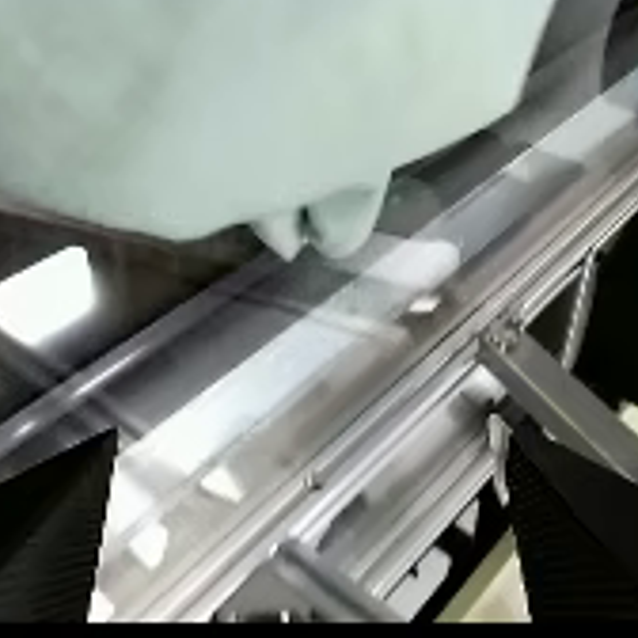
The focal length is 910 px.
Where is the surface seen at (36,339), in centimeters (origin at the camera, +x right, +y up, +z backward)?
(-8.4, -0.6, -27.1)

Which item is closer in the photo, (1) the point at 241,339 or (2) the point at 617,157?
(1) the point at 241,339

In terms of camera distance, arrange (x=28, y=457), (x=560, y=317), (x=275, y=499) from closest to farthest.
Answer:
1. (x=28, y=457)
2. (x=275, y=499)
3. (x=560, y=317)

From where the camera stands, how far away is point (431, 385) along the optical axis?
1.564 feet

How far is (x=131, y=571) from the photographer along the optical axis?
1.133 feet

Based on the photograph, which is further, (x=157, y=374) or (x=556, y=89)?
(x=556, y=89)

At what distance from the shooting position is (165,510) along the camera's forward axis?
35.1 cm

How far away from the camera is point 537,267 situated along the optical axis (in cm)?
54.4

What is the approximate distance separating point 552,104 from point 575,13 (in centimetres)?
4.9

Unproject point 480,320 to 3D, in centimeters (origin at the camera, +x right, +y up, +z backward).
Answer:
(8.9, -0.1, -50.8)

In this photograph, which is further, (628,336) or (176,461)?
(628,336)

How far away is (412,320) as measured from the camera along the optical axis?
46.6 centimetres

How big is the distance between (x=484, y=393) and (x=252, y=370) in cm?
24.8

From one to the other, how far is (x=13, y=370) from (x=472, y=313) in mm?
299

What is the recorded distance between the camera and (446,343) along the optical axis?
0.495 meters

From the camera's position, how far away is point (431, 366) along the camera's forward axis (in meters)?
0.484

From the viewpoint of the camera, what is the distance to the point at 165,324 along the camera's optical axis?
0.319 meters

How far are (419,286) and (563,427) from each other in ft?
0.336

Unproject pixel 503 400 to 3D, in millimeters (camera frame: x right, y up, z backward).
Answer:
(124, -55, -616)

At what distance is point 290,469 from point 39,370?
0.573ft

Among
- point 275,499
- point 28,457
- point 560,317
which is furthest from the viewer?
point 560,317

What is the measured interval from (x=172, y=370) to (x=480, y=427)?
1.074 feet

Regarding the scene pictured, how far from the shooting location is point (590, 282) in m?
0.592
